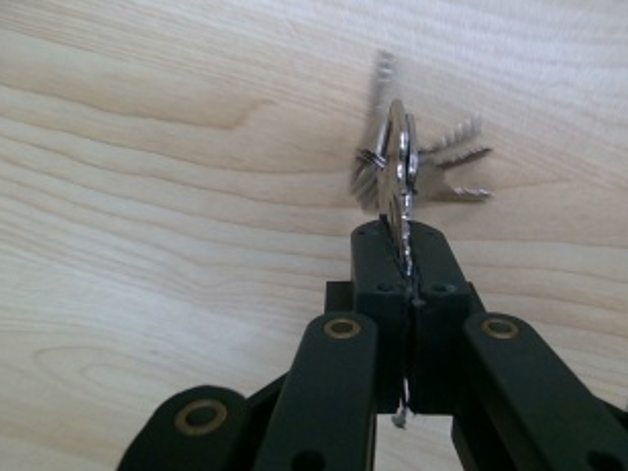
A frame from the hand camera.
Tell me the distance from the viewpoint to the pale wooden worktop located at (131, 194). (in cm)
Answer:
About 18 cm.
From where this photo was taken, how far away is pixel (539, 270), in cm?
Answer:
About 16 cm.
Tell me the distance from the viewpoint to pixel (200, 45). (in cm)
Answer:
About 16 cm.
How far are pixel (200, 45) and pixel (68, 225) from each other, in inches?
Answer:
About 3 in.
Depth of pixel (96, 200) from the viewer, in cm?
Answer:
About 18 cm.
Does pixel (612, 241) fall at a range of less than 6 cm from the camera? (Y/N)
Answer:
N.
